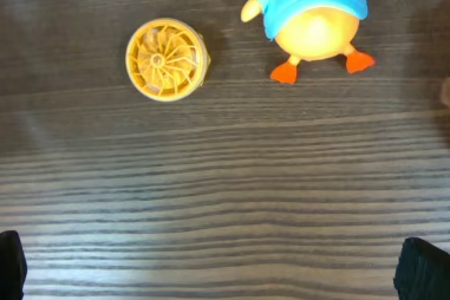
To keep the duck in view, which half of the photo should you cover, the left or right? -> left
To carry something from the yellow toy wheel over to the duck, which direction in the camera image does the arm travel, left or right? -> right
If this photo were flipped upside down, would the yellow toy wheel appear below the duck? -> no
